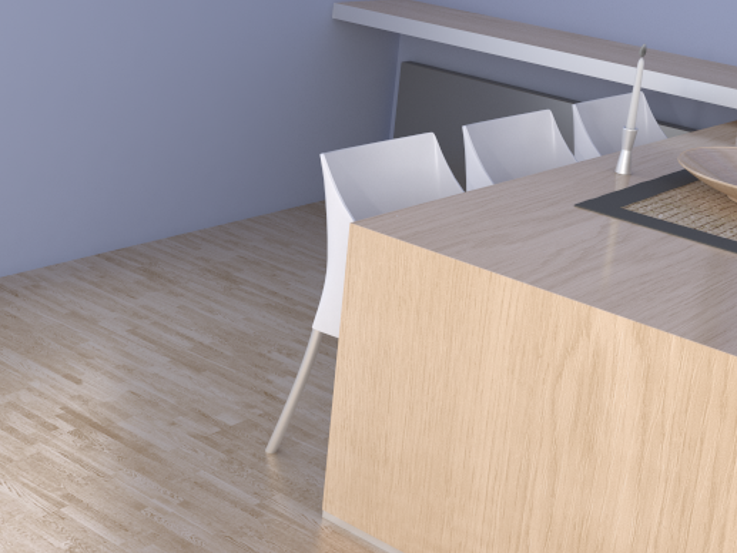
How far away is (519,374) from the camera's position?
2.50 m

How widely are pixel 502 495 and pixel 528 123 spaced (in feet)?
4.62

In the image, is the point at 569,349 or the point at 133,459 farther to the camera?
the point at 133,459

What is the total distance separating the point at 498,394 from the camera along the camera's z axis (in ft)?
8.37

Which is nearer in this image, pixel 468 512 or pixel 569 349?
pixel 569 349

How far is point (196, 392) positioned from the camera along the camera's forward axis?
3505 millimetres

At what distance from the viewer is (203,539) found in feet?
9.24

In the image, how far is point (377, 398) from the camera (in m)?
2.76

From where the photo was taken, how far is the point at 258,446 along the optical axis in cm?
324

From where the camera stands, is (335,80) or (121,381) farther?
(335,80)

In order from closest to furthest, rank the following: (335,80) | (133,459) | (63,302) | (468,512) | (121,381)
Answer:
(468,512)
(133,459)
(121,381)
(63,302)
(335,80)

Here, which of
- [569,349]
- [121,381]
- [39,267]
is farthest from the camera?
[39,267]

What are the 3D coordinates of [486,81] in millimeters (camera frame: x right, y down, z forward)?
(482, -793, 5124)

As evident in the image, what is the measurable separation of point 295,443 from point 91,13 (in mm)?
1718

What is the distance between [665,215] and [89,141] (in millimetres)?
2124

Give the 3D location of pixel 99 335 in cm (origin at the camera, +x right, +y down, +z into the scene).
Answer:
(-81, 18, 381)

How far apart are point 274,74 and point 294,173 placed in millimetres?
453

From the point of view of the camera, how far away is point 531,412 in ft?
8.22

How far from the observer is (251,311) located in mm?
4106

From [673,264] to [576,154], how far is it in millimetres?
1232

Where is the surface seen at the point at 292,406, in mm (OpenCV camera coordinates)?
(-187, 323, 3154)

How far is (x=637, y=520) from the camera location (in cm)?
240

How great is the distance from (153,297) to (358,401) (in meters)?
1.52
